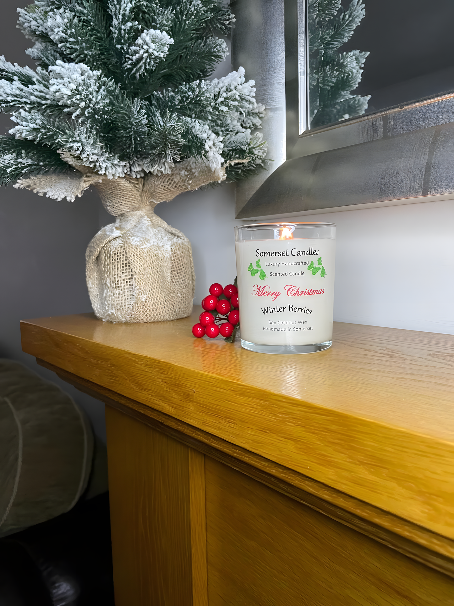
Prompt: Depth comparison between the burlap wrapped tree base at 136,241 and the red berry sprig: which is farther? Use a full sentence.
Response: In terms of distance to the camera, between the burlap wrapped tree base at 136,241 and the red berry sprig the larger belongs to the burlap wrapped tree base.

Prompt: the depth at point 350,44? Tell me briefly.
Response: The scene depth at point 350,44 is 18.3 inches.

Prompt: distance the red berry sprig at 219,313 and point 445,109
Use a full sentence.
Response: The real-world distance between the red berry sprig at 219,313 and point 445,109 is approximately 9.0 inches.

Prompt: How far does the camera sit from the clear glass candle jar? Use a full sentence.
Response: The depth of the clear glass candle jar is 14.4 inches.

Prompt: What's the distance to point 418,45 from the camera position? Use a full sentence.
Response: In this image, the depth of point 418,45 is roughly 16.5 inches.

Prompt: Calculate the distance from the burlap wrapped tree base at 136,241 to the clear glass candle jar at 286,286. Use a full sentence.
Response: The burlap wrapped tree base at 136,241 and the clear glass candle jar at 286,286 are 8.5 inches apart.

